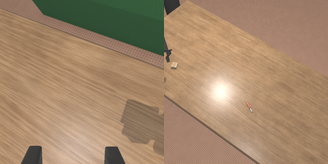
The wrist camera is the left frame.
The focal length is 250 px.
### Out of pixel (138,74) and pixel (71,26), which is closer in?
Pixel (138,74)

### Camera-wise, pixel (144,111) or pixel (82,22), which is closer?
Pixel (144,111)

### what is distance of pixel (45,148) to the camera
0.211 m

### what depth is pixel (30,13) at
1.380 m

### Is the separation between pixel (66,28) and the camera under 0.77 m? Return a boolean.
False

